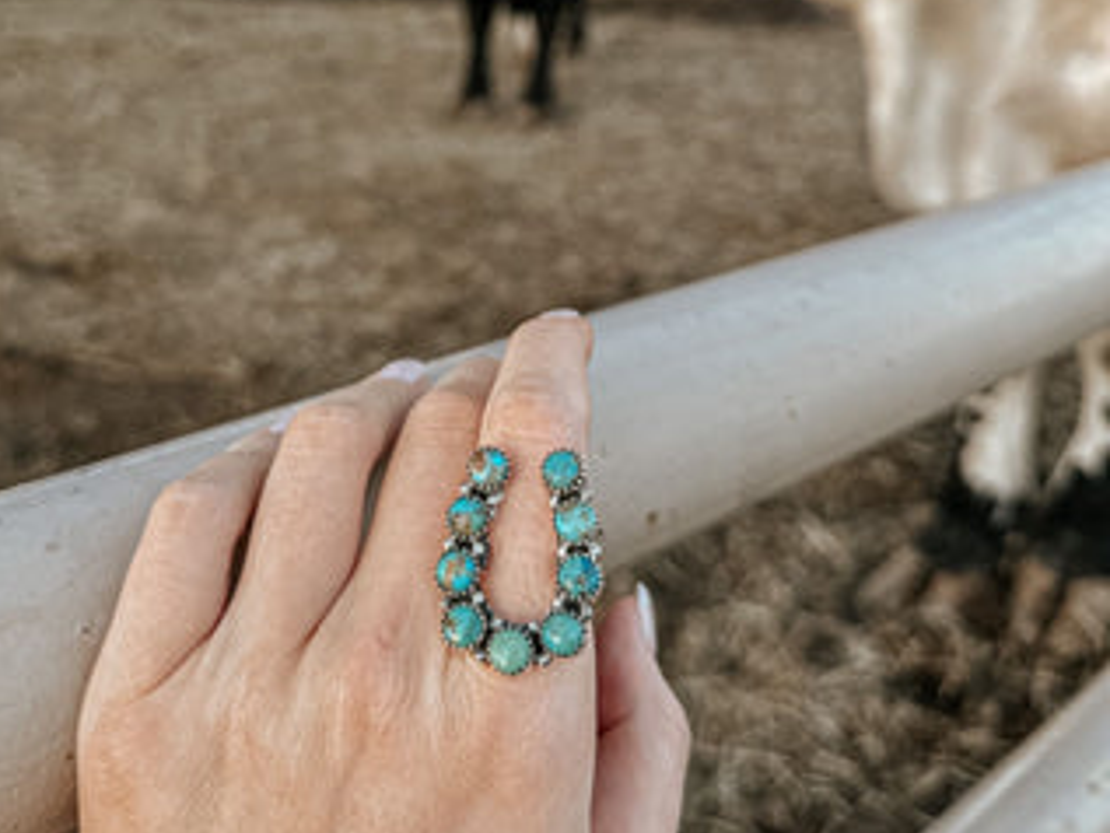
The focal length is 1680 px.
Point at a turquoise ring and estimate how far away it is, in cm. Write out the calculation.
Position in the image: (477, 551)
Edge pixels: (509, 673), (551, 453)
Span in the image = √((551 - 509)² + (673 - 453)²) = 224 px
Real span ≈ 3.6 cm
Depth = focal length · real span / span in the image = 1680 · 3.6 / 224 = 27.0 cm
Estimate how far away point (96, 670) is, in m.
0.26
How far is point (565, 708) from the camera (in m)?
0.27
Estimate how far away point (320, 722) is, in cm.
26.4
